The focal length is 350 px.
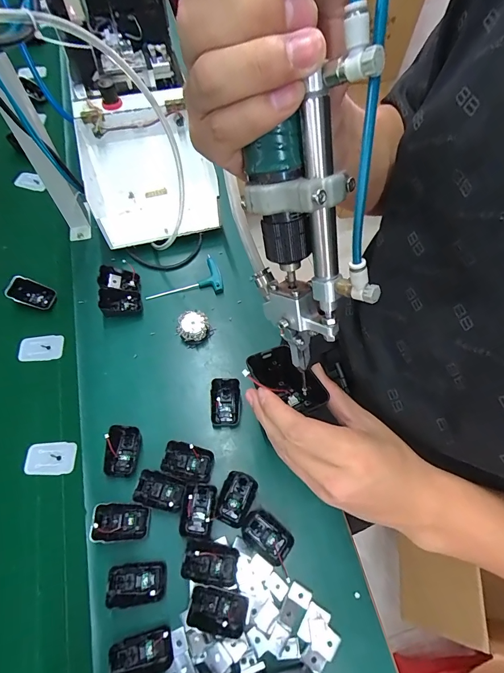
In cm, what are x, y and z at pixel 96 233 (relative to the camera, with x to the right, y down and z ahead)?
(-31.3, -20.7, 70.3)

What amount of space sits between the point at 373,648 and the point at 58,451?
496 millimetres

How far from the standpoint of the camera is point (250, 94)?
142 mm

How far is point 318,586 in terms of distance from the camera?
456 mm

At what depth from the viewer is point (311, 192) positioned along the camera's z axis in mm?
157

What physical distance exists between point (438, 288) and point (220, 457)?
1.278 feet

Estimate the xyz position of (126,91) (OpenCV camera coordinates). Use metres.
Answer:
(-0.232, -0.452, 0.645)

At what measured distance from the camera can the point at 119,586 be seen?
437mm

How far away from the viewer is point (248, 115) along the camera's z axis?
14.7cm

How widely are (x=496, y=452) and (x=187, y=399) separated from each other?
16.62 inches

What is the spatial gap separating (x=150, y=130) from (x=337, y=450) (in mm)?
698

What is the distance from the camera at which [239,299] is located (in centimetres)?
64.0

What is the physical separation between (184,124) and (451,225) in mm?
605

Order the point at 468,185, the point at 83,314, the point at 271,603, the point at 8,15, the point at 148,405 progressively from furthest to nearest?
the point at 83,314, the point at 148,405, the point at 271,603, the point at 8,15, the point at 468,185

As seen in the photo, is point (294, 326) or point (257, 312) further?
point (257, 312)

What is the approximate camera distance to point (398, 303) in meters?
0.29

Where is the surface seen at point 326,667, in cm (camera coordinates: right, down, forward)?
(8.8, 39.4, 41.7)

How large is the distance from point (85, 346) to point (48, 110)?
0.66 m

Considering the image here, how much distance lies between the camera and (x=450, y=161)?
0.719 ft

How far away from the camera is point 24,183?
0.76m

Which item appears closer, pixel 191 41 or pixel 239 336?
pixel 191 41

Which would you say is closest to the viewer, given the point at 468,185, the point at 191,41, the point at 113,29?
the point at 191,41
